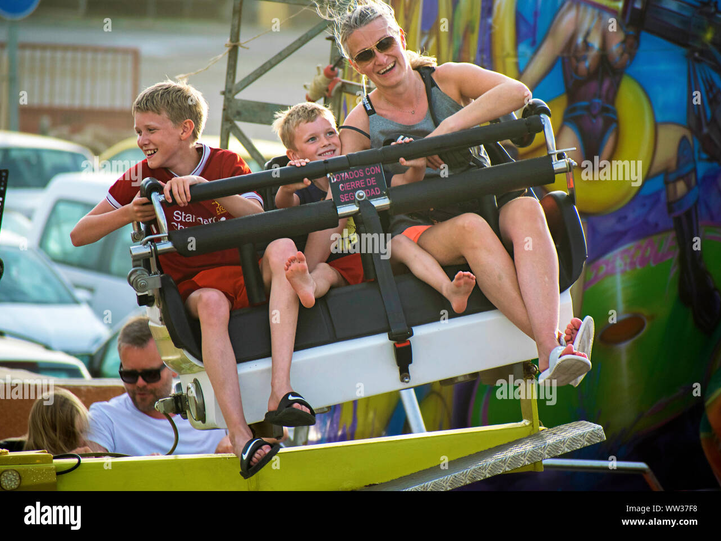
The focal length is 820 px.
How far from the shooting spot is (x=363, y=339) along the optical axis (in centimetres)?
271

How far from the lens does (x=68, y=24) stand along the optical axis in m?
27.8

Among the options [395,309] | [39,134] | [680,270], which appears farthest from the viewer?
[39,134]

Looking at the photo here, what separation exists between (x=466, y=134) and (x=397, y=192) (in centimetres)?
30

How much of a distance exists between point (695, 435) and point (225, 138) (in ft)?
11.6

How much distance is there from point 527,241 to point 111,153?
13283 millimetres

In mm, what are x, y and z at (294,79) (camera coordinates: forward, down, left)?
(23579, -5501, 1896)

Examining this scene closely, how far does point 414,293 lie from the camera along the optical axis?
279cm

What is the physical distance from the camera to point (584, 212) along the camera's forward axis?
4.98 m

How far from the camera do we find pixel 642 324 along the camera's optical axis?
4921 millimetres

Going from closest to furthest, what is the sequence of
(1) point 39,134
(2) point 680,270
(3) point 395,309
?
1. (3) point 395,309
2. (2) point 680,270
3. (1) point 39,134

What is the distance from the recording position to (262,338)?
2.72m

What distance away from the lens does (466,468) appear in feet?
8.92

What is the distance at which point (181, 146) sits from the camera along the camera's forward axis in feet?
9.94

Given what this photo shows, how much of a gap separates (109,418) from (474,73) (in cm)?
230

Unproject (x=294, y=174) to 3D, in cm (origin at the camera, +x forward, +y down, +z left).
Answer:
(269, -32, 22)

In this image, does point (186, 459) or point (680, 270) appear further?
point (680, 270)

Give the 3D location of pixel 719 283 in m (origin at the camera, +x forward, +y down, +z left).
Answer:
(4.82, 0.08, -2.12)

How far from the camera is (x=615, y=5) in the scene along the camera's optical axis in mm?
4859

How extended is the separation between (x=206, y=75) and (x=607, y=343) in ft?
68.4

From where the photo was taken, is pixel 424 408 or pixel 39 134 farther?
pixel 39 134

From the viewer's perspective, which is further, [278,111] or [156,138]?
[278,111]

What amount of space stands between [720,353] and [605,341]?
2.15 ft
